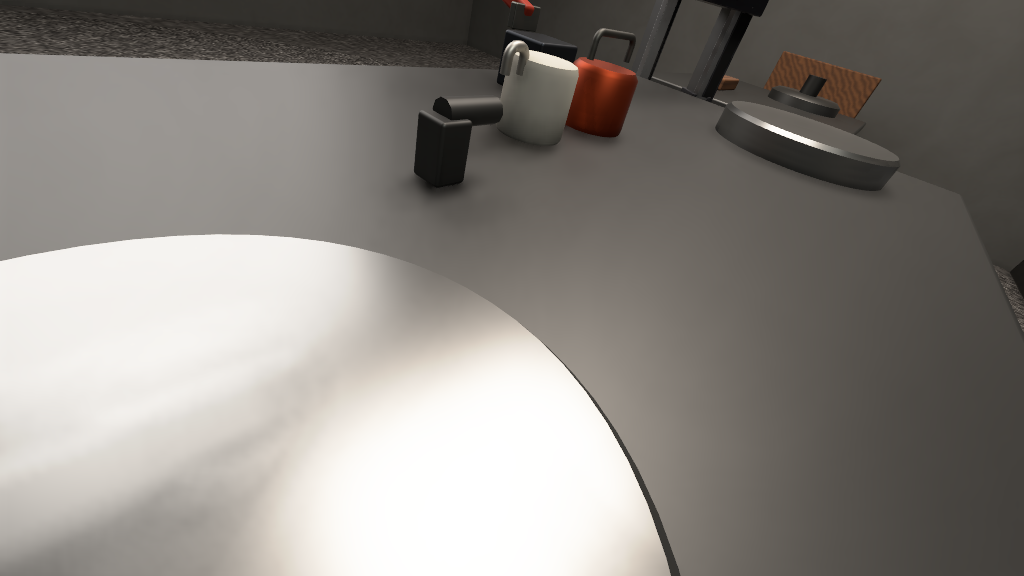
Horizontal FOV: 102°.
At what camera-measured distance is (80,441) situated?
106 mm

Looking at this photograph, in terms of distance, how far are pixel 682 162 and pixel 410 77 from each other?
0.454 metres

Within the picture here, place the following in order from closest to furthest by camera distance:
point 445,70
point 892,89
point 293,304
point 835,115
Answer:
point 293,304, point 445,70, point 835,115, point 892,89

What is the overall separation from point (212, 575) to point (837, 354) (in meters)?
0.384

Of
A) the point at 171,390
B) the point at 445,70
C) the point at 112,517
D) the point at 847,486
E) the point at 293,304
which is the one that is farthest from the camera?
the point at 445,70

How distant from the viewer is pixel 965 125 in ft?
10.312

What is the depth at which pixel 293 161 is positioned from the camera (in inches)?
14.27

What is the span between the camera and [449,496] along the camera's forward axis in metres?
0.116

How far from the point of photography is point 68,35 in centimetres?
272.7

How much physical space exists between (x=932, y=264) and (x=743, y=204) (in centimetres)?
24.2

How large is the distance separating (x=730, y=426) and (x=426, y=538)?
0.632 ft

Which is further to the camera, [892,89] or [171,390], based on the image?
[892,89]

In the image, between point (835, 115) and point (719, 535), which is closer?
point (719, 535)

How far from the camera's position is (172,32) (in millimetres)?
3286

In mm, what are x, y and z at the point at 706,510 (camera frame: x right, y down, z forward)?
(89, 101, 189)

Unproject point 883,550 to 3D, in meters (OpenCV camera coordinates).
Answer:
(0.173, 0.122, 0.193)

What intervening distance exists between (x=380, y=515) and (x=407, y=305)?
8.6cm

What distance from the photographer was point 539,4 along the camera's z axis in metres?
5.037

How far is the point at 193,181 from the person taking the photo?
0.999ft

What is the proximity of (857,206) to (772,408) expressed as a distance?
1.984 feet

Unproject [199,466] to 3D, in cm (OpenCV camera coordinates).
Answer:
(-8.1, 4.6, 10.7)

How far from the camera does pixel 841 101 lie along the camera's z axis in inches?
124.41
